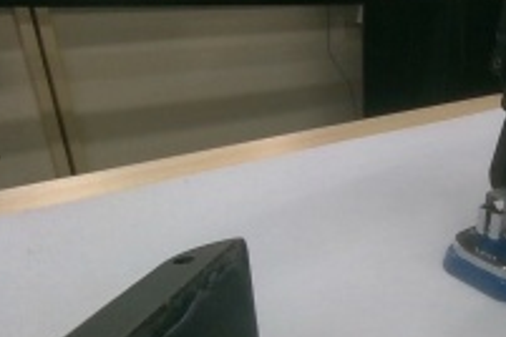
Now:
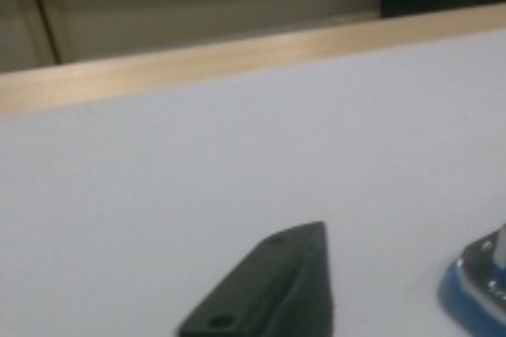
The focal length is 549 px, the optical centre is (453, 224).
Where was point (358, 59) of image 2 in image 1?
[367, 139]
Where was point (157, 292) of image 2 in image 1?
[265, 271]
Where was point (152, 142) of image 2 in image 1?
[236, 195]
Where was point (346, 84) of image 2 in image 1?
[361, 155]
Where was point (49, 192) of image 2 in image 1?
[179, 225]
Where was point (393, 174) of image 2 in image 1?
[404, 205]
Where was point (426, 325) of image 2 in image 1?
[438, 279]
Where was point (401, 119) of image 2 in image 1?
[404, 173]
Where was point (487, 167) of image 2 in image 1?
[468, 197]
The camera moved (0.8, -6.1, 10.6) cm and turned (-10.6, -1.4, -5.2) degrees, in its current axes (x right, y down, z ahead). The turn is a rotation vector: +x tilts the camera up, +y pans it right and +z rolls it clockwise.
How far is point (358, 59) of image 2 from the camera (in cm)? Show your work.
Match in image 1: (367, 139)
Lens distortion: small
Corrected for the turn = (367, 139) rotated by (10.6, 1.4, 5.2) degrees = (390, 24)
Shift in y = 24 - 59 = -35 px
Pixels from centre = 24 - 224 = -200 px
Depth = (focal length * move down - pixels from centre * move ahead) / shift = (549 * (-6.1) - (-200) * 10.6) / (-35) = (-3348.9 - (-2120)) / (-35) = -1228.9 / (-35) = 35.1 cm
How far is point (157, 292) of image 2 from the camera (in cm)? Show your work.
Match in image 1: (265, 271)
Lens distortion: small
Corrected for the turn = (265, 271) rotated by (10.6, 1.4, 5.2) degrees = (280, 153)
Shift in y = 153 - 292 = -139 px
Pixels from centre = 153 - 224 = -71 px
Depth = (focal length * move down - pixels from centre * move ahead) / shift = (549 * (-6.1) - (-71) * 10.6) / (-139) = (-3348.9 - (-752.6)) / (-139) = -2596.3 / (-139) = 18.7 cm
